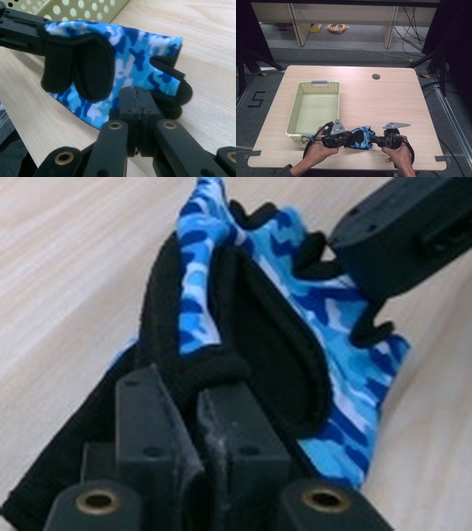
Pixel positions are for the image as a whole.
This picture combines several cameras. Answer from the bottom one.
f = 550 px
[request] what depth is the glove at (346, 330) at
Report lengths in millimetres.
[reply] 183 mm
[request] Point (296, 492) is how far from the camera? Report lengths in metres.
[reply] 0.072 m
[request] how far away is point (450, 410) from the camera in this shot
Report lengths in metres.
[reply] 0.211 m
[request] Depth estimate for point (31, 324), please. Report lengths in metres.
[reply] 0.203 m
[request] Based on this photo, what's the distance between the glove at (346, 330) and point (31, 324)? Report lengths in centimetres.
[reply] 11.5 cm
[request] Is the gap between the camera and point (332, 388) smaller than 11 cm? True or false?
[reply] False
